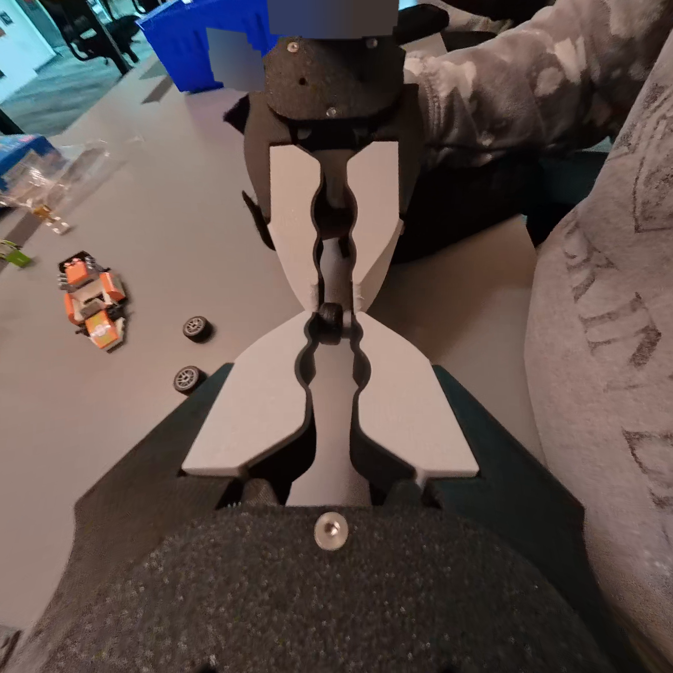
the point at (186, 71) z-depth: 53.3 centimetres
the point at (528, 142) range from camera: 25.1 centimetres
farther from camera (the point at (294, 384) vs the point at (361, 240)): the point at (361, 240)
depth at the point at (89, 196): 39.8 centimetres
